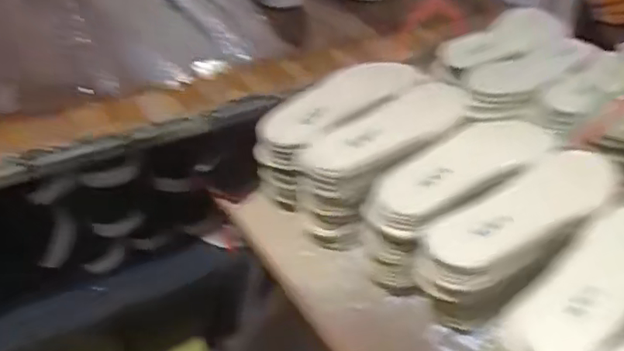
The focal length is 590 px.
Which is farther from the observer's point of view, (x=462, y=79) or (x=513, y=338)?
(x=462, y=79)

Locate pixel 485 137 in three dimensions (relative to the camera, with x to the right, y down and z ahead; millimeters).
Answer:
(192, -42, 656)

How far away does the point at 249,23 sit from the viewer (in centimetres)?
97.5

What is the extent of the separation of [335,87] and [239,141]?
14.6 centimetres

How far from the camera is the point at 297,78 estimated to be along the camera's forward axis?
0.815 metres

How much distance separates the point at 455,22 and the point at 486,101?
0.187 metres

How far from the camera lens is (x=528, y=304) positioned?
51.5 cm

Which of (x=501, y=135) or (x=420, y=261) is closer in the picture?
(x=420, y=261)

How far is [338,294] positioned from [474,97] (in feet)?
1.045

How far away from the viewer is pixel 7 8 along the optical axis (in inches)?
40.10

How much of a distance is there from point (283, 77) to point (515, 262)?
1.378 ft

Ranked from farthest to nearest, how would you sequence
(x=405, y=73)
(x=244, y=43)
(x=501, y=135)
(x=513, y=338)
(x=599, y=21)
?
(x=599, y=21) → (x=244, y=43) → (x=405, y=73) → (x=501, y=135) → (x=513, y=338)

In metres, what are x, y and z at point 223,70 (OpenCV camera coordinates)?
(-0.125, -0.149, 0.837)

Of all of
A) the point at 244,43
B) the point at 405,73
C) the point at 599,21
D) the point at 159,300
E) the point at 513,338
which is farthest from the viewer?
the point at 599,21

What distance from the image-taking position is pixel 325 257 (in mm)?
667

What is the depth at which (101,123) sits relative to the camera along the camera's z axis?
0.694 m

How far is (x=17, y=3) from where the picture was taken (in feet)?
3.311

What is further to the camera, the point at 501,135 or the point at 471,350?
the point at 501,135

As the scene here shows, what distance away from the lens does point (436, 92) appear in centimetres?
73.9

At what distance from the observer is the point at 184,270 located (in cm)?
90.1

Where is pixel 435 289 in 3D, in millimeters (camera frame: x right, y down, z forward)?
(112, 103, 537)

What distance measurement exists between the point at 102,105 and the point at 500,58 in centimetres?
53.6

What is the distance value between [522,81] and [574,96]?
0.228ft
